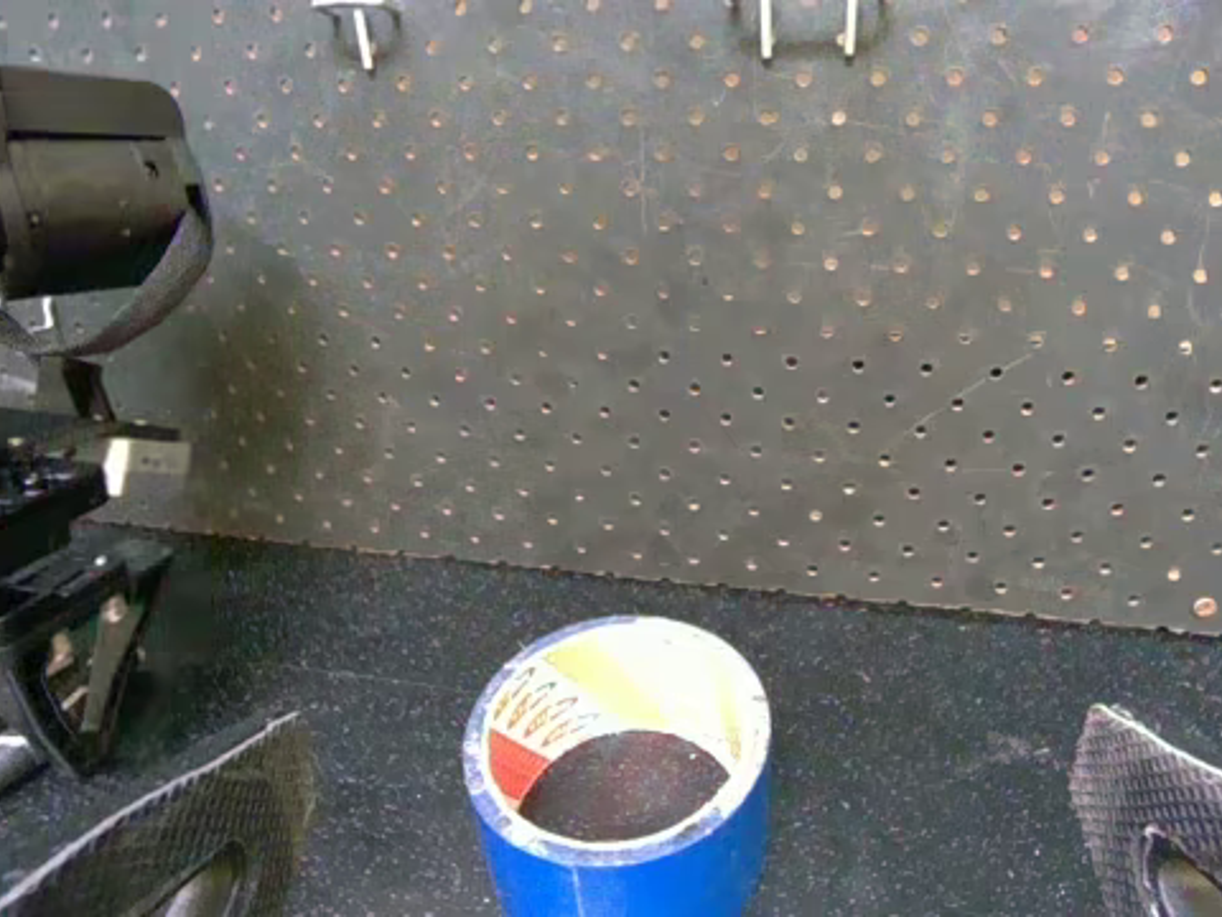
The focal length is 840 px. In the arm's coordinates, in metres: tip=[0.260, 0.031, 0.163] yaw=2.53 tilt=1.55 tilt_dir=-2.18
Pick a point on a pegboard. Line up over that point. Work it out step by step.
Pegboard: at (955, 332)
Spot straight below the gripper: below the image
Gap right in the image ~ 0.092 m
Gap up in the image ~ 0.228 m
Image right, in the arm's axes = (cos(yaw), sin(yaw)) = (cos(2.53), sin(2.53)) = (-0.819, 0.574)
Image up, in the arm's axes = (-sin(yaw), cos(yaw)) = (-0.574, -0.819)
Move = gap right * image right + gap up * image up = 0.092 * (-0.819, 0.574) + 0.228 * (-0.574, -0.819) = (-0.206, -0.134) m
Goal = tip + move = (0.260, 0.031) + (-0.206, -0.134) = (0.054, -0.103) m
Length of the move = sqrt((-0.206)**2 + (-0.134)**2) = 0.246 m
Lined up before moving (within 0.02 m)? 0.246 >= 0.02, so no
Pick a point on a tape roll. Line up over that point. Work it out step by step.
Tape roll: at (619, 750)
Spot straight below the gripper: below the image
Gap right in the image ~ -0.033 m
Gap up in the image ~ 0.137 m
Image right, in the arm's axes = (cos(yaw), sin(yaw)) = (cos(2.53), sin(2.53)) = (-0.819, 0.574)
Image up, in the arm's axes = (-sin(yaw), cos(yaw)) = (-0.574, -0.819)
Move = gap right * image right + gap up * image up = -0.033 * (-0.819, 0.574) + 0.137 * (-0.574, -0.819) = (-0.052, -0.131) m
Goal = tip + move = (0.260, 0.031) + (-0.052, -0.131) = (0.208, -0.100) m
Length of the move = sqrt((-0.052)**2 + (-0.131)**2) = 0.141 m
Lined up before moving (within 0.02 m)? 0.141 >= 0.02, so no
